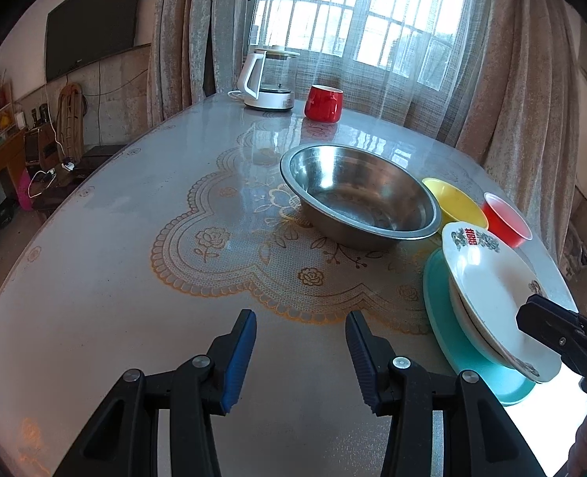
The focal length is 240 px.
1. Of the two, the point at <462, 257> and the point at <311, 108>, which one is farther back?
the point at <311, 108>
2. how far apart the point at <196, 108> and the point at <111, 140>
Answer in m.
1.134 meters
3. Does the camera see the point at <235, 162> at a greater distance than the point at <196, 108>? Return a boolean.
false
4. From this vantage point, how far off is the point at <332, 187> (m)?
0.295 meters
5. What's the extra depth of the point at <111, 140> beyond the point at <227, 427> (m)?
1.026 meters
